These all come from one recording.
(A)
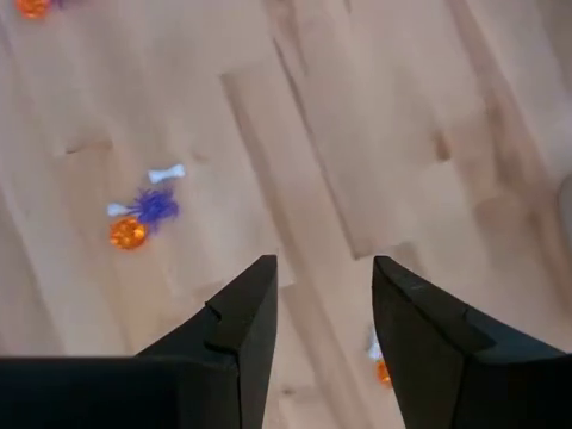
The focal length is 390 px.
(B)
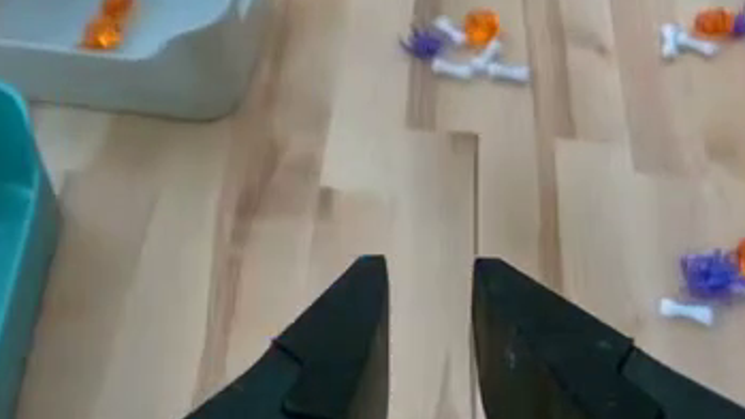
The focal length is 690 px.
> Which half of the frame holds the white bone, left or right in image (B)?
right
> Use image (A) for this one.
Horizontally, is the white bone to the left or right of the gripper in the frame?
left
